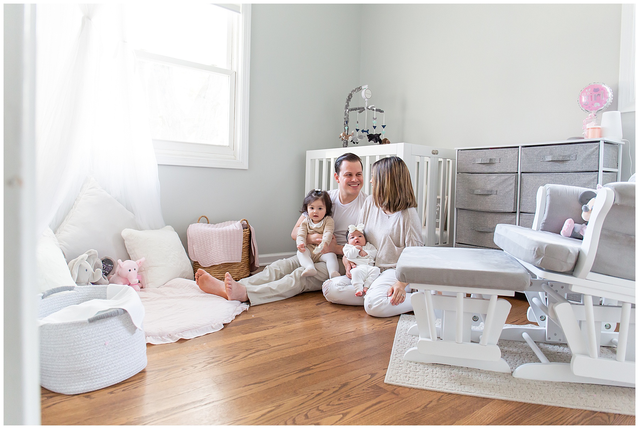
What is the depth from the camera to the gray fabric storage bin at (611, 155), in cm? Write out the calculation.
Opposite edges: (611, 143), (610, 168)
True size parallel to the image plane ≈ 12.2 cm
Size in pixels = sqrt((611 - 610)^2 + (168 - 143)^2) = 25 px
Focal length ≈ 390 px
Distance from the camera = focal length * true size / size in pixels = 390 * 12.2 / 25 = 190.3 cm
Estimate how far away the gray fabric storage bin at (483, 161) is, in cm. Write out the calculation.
Opposite edges: (456, 161), (517, 160)
True size parallel to the image plane ≈ 36.1 cm
Size in pixels = sqrt((517 - 456)^2 + (161 - 160)^2) = 61 px
Distance from the camera = focal length * true size / size in pixels = 390 * 36.1 / 61 = 230.8 cm
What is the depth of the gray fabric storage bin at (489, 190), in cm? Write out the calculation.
Opposite edges: (455, 192), (516, 192)
True size parallel to the image plane ≈ 35.9 cm
Size in pixels = 516 - 455 = 61 px
Distance from the camera = focal length * true size / size in pixels = 390 * 35.9 / 61 = 229.5 cm
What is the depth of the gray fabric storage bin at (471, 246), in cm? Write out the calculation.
Opposite edges: (454, 244), (489, 248)
True size parallel to the image plane ≈ 22.2 cm
Size in pixels = sqrt((489 - 454)^2 + (248 - 244)^2) = 35 px
Distance from the camera = focal length * true size / size in pixels = 390 * 22.2 / 35 = 247.4 cm
